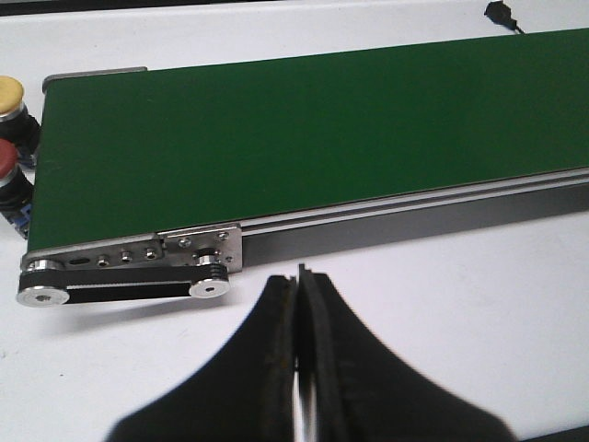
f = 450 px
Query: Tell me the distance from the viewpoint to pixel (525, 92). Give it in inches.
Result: ~14.7 in
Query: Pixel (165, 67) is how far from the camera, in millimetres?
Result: ~465 mm
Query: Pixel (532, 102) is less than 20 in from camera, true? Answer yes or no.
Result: yes
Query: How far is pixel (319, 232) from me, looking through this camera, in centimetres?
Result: ~37.0 cm
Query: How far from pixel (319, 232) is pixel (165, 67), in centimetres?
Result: ~24.3 cm
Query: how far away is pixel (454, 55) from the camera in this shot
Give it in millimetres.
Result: ~393 mm
